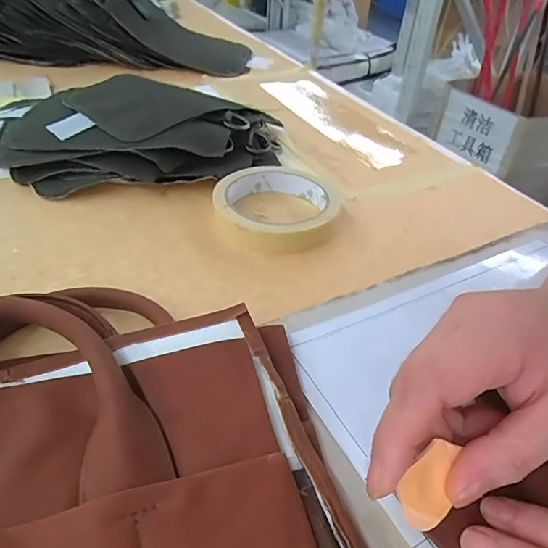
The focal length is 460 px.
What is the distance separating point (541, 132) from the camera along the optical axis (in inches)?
61.24

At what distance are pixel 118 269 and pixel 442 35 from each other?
253.9 centimetres

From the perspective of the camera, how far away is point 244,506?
17.1 cm

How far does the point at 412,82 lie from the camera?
1826 millimetres

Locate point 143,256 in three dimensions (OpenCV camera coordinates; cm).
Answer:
(-9.0, -1.1, 32.7)

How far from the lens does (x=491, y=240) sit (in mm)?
356

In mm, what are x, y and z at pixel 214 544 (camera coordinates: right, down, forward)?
(-21, 98, 160)

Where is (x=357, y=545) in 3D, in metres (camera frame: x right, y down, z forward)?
(0.032, 0.105, 0.168)

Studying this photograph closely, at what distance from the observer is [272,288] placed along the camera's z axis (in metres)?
0.307

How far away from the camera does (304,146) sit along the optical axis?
1.579 ft

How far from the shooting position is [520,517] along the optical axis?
17.8 centimetres

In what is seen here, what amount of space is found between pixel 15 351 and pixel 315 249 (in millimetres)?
203

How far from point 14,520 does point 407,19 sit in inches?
108.87

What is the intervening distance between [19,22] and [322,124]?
400mm

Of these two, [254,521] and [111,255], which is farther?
[111,255]

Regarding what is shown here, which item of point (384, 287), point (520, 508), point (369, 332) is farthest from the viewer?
point (384, 287)

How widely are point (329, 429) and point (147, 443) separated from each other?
0.293 feet

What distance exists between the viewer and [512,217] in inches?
15.21

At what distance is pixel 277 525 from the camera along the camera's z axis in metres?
0.167

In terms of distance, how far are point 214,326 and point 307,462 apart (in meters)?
0.087

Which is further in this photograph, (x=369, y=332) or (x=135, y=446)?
(x=369, y=332)

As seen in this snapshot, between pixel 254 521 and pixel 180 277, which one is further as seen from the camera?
pixel 180 277

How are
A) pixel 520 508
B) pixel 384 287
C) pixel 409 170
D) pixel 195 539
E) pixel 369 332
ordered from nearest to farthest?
pixel 195 539 < pixel 520 508 < pixel 369 332 < pixel 384 287 < pixel 409 170
